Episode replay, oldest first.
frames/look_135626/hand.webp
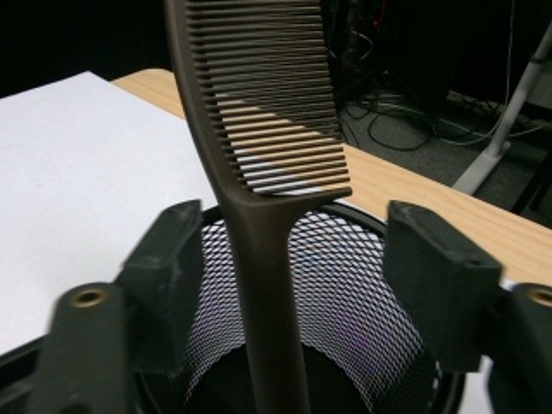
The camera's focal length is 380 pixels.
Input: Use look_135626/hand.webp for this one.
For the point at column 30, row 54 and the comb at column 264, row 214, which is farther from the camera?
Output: The point at column 30, row 54.
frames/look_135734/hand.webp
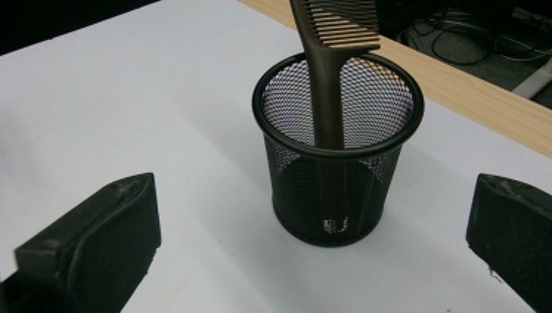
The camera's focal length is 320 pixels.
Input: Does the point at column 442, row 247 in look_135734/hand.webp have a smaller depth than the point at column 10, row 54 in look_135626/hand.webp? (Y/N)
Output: Y.
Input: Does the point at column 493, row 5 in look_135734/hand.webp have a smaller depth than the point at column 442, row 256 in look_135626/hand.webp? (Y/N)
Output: N.
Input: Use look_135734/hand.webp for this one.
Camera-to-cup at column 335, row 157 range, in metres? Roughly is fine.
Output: 0.15 m.
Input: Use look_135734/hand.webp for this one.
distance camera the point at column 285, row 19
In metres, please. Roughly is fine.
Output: 0.47 m.
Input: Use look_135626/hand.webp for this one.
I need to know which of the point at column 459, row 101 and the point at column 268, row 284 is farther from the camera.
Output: The point at column 459, row 101.
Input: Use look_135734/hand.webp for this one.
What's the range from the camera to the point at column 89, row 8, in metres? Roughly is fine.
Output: 0.91 m.
